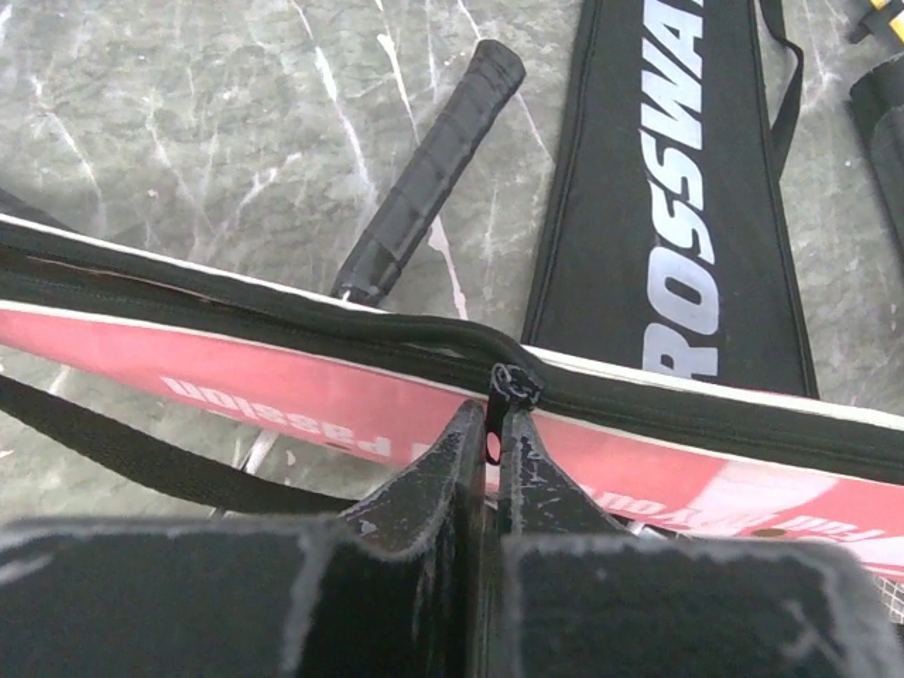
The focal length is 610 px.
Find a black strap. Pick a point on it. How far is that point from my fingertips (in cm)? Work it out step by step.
Where the fingertips would meet: pixel (497, 414), depth ≈ 14.9 cm
Black strap: pixel (201, 480), depth ≈ 26.3 cm
Ahead = object depth - fingertip depth = 26.3 - 14.9 = 11.4 cm
Right of the fingertips ≈ -13.3 cm
Down from the fingertips ≈ 4.2 cm
Distance = √(ahead² + right² + down²) = √(11.4² + (-13.3)² + 4.2²) = 18.0 cm
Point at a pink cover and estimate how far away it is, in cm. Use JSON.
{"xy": [675, 486], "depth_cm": 18.6}
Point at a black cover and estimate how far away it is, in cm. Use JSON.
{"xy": [667, 290], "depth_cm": 36.6}
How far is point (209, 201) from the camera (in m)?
0.293
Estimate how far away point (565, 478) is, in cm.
9.6
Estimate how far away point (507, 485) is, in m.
0.094
